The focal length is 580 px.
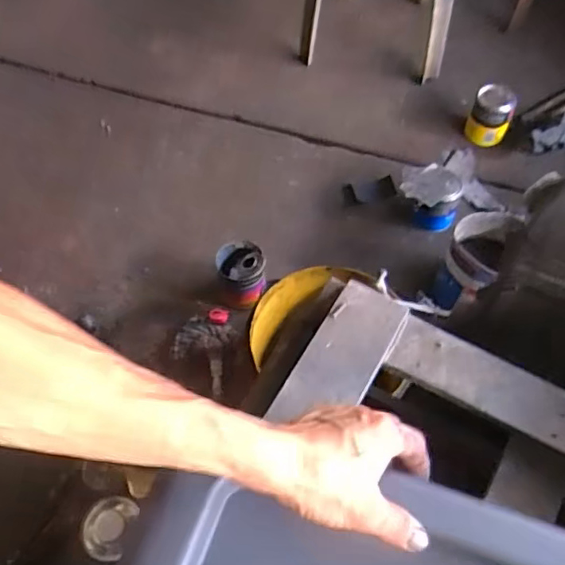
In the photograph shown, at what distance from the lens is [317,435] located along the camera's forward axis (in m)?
0.360

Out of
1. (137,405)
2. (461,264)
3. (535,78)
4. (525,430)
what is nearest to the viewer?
(137,405)

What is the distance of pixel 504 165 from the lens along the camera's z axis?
1.509 m

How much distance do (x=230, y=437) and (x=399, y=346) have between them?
9.47 inches

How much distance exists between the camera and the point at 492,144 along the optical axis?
1526mm

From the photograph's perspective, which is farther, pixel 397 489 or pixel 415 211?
pixel 415 211

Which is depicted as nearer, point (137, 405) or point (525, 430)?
point (137, 405)

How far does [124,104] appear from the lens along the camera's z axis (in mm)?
1630

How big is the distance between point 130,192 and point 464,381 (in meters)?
1.177

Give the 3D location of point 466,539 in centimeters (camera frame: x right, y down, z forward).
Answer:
(12.4, 17.4, 39.0)

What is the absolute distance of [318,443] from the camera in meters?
0.352

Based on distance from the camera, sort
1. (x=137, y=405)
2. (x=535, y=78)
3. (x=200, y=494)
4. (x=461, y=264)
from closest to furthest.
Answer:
(x=137, y=405) < (x=200, y=494) < (x=461, y=264) < (x=535, y=78)

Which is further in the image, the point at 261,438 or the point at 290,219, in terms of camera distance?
the point at 290,219

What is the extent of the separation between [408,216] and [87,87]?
984 millimetres

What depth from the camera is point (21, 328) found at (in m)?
0.301

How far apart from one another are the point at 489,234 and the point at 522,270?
1.908 ft

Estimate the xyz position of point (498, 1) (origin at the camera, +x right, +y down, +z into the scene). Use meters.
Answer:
(0.601, -0.783, 1.607)

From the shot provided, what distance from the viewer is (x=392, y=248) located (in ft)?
4.476

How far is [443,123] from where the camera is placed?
1509 millimetres

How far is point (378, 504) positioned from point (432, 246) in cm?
105.9

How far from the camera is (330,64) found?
5.990 ft

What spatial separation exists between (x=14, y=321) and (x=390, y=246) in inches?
44.93

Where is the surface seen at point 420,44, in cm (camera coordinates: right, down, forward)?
(39.2, -67.4, 163.9)
